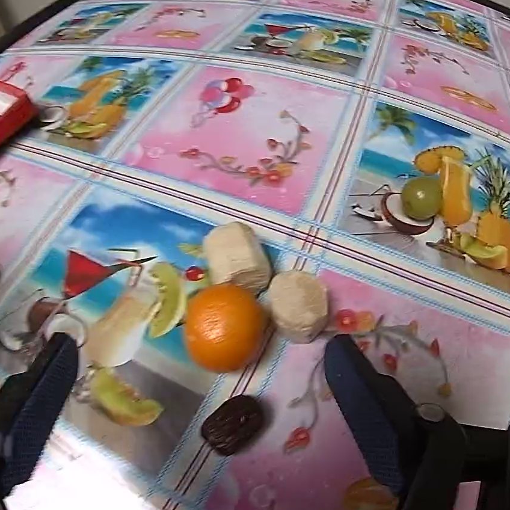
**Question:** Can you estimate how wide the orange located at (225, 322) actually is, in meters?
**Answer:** Roughly 0.032 m.

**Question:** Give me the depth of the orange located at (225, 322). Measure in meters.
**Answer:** Roughly 0.139 m.

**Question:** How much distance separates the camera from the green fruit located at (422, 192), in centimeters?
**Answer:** Roughly 17.3 cm.

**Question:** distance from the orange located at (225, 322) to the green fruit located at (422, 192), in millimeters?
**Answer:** Roughly 129 mm.

